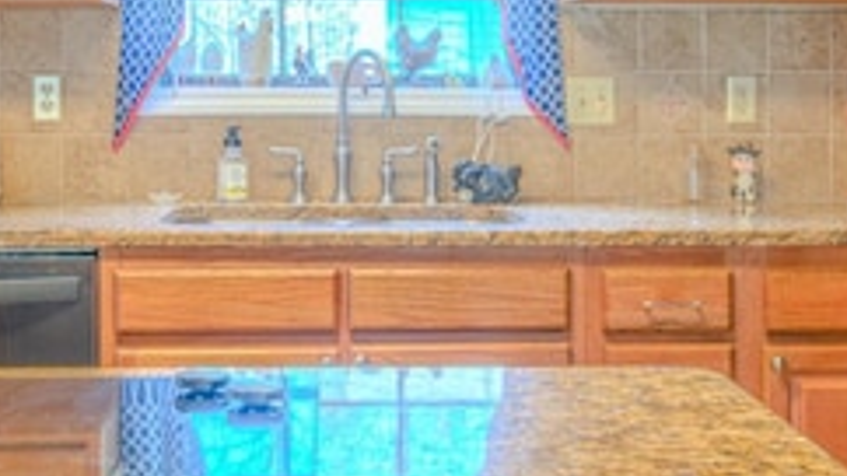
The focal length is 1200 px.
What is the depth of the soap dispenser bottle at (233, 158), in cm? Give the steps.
Edges: (233, 124), (233, 202)
Actual size: about 19.4 cm
Size in pixels = 202 - 124 = 78 px
Distance = focal length * actual size / size in pixels = 1200 * 19.4 / 78 = 298.5 cm
